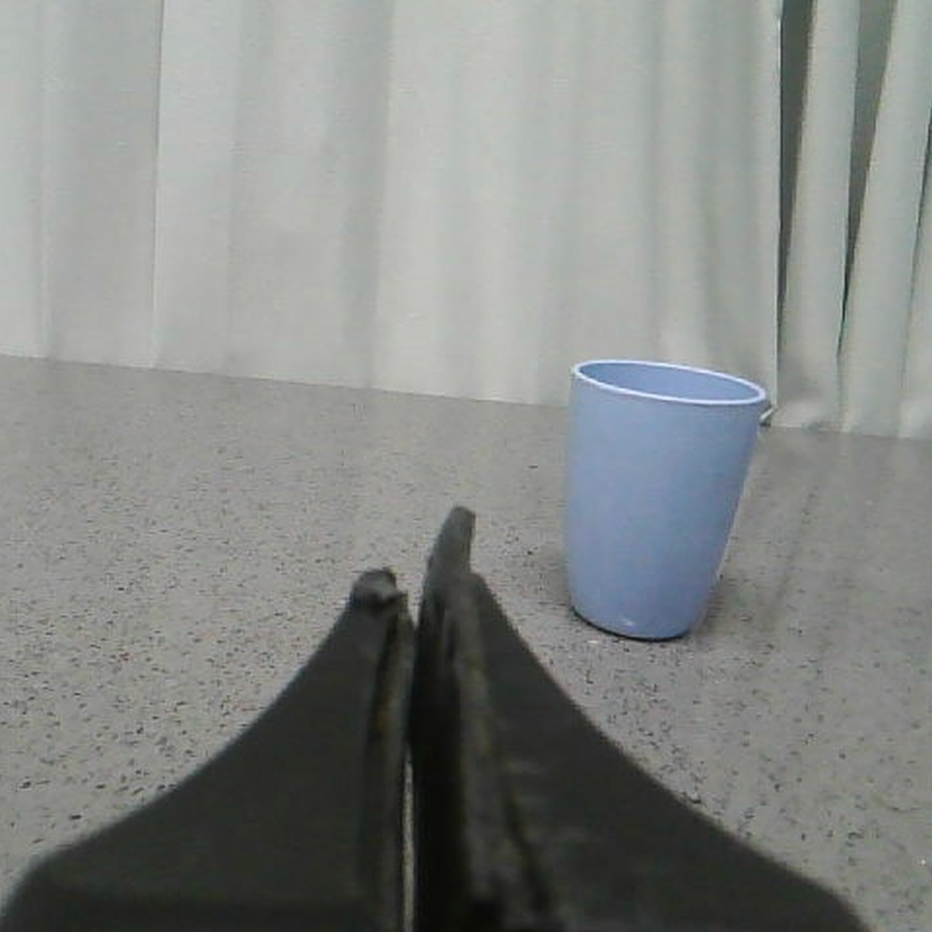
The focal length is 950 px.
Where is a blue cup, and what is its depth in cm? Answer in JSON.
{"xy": [665, 435], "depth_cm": 36.3}
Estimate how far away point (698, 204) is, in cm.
76.7
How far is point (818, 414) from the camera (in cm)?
81.4
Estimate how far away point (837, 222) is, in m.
0.768
